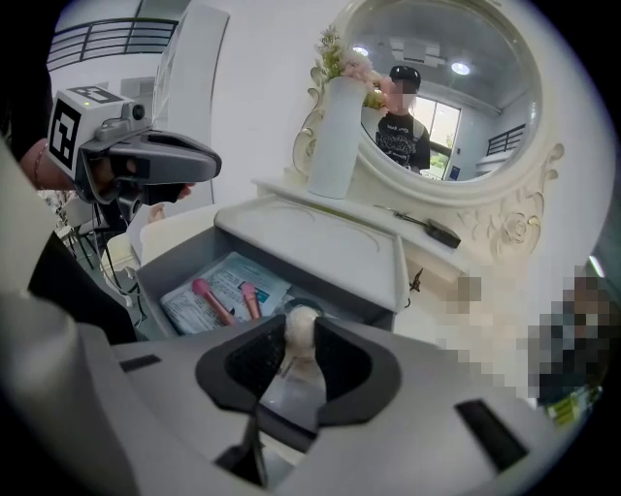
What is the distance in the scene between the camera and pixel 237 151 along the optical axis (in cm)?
56.7

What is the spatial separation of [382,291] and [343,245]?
0.243 ft

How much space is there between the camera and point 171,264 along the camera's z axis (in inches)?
5.35

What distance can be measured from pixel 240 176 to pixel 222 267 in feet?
1.965

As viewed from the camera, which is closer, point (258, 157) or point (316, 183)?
point (316, 183)

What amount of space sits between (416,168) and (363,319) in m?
0.327

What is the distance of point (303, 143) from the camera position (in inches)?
13.72

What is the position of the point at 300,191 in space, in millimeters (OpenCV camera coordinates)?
(-12, -123, 305)

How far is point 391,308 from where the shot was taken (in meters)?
0.110

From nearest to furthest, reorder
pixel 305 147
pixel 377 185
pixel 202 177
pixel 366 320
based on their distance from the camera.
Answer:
pixel 202 177 → pixel 366 320 → pixel 377 185 → pixel 305 147

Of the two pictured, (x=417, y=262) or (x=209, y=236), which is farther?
(x=417, y=262)

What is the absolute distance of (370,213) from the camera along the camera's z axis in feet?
0.851

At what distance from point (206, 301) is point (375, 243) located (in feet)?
0.733

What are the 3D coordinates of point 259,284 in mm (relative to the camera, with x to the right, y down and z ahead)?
(-57, 45, 173)

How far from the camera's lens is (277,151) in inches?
17.33

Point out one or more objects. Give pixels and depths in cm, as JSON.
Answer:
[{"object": "round beige makeup sponge", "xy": [302, 328], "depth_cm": 10.9}, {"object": "blue-white packet", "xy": [218, 292], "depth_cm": 15.6}, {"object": "open grey drawer", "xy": [170, 270], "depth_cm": 13.6}]

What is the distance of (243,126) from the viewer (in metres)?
0.484

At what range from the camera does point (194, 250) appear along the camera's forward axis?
0.530 ft
